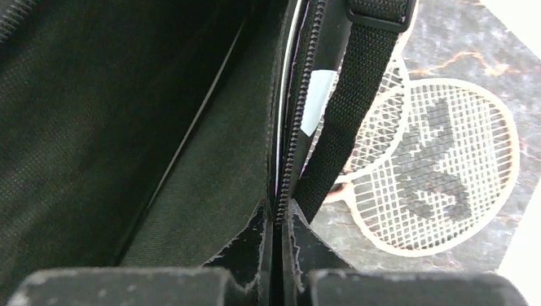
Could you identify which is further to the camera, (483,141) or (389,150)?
(483,141)

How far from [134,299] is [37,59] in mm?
121

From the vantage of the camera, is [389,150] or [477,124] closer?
[389,150]

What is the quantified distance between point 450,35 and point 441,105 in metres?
0.083

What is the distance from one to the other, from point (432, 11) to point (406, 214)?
0.232 metres

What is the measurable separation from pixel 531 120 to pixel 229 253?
1.636 feet

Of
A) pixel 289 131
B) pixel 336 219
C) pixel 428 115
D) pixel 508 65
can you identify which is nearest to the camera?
pixel 289 131

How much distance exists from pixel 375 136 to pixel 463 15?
186 millimetres

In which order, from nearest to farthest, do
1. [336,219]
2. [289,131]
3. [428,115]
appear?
[289,131] → [336,219] → [428,115]

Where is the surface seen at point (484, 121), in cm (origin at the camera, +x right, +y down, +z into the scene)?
(26.0, -3.8, 41.8)

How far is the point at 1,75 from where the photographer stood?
0.373 feet

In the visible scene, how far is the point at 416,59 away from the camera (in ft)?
1.286

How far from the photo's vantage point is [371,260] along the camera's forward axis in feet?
1.243

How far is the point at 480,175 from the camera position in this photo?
418mm

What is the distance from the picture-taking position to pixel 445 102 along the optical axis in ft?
1.318

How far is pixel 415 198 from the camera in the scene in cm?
39.3

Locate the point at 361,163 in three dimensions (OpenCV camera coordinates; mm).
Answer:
(98, 11, 374)

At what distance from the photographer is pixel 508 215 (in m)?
0.433

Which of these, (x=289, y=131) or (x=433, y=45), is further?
(x=433, y=45)

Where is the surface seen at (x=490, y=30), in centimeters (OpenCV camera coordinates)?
(26.6, -14.8, 41.9)

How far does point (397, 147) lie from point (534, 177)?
0.217 meters

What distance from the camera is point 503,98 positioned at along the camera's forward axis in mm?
427

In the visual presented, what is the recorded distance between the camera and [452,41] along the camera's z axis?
40.5cm
